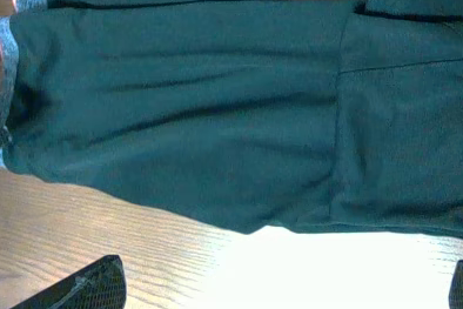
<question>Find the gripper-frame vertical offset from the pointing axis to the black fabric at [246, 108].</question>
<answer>down by 1.0 inches</answer>
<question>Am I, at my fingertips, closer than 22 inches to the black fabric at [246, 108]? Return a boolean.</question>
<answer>true</answer>
